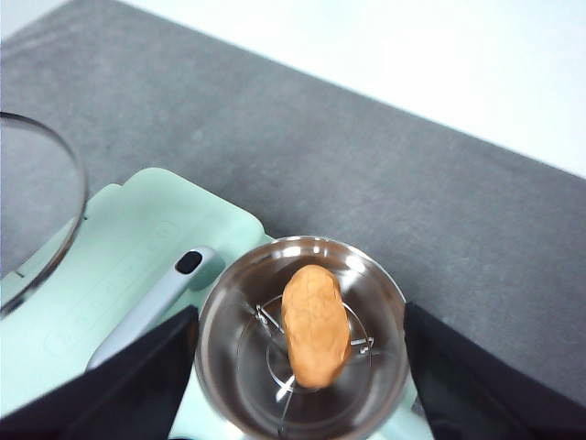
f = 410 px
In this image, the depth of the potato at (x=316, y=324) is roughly 29.5cm.
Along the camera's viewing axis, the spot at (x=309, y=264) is 33.3cm out.
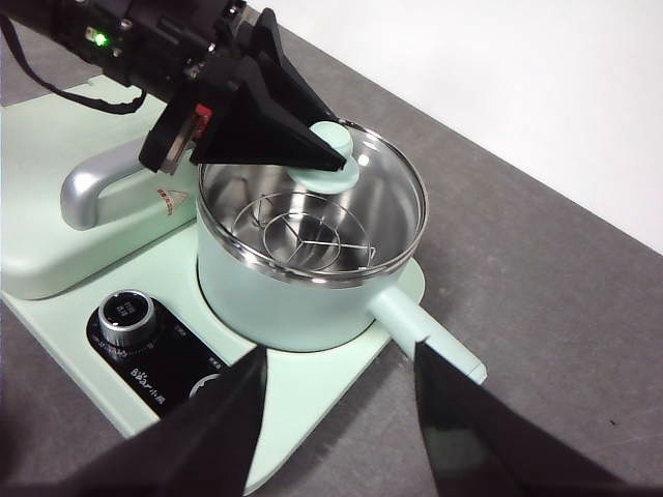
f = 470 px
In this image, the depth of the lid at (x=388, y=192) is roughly 34.3cm.
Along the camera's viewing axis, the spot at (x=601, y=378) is 44.8cm out.
